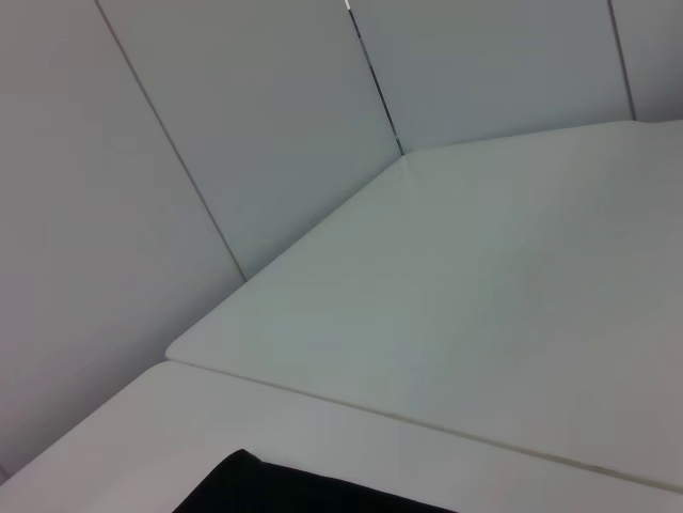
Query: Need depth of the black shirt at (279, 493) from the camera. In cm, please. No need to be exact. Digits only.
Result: 51
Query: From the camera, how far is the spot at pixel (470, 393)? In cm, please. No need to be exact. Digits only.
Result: 53
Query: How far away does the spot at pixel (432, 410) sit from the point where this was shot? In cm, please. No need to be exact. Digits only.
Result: 53
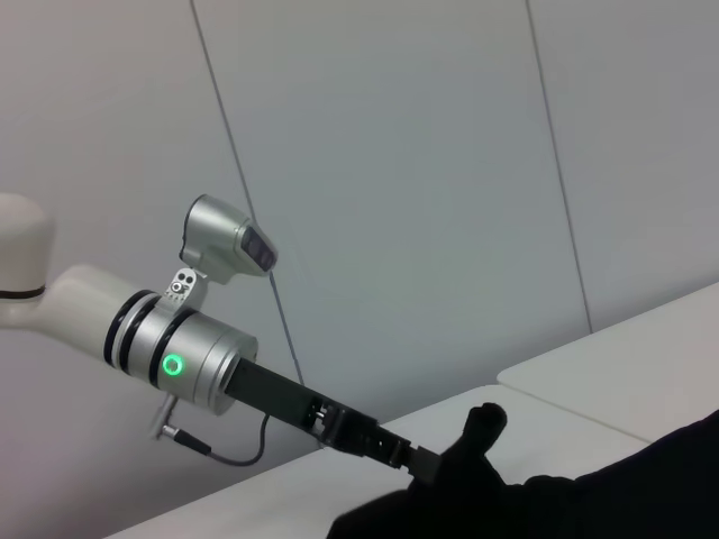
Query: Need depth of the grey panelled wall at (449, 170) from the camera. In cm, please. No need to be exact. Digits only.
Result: 84
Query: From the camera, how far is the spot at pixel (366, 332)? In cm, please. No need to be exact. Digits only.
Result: 83
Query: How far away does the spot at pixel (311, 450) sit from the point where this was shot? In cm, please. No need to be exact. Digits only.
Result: 82
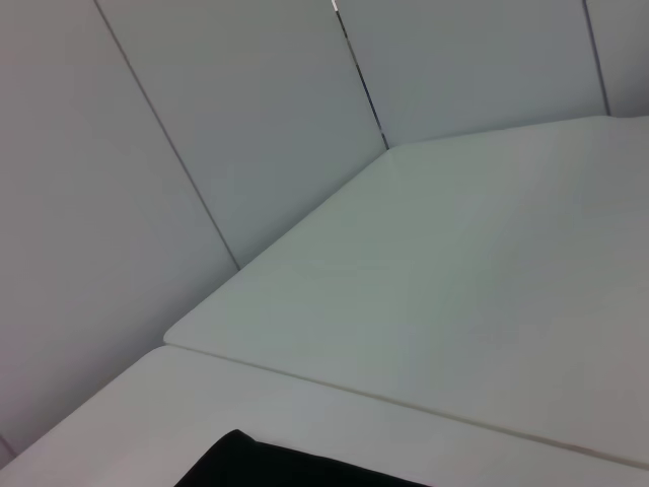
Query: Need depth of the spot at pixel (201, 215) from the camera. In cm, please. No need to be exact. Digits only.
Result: 94
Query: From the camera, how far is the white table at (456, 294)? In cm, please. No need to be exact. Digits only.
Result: 64
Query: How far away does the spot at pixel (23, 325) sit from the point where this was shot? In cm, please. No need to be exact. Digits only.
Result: 79
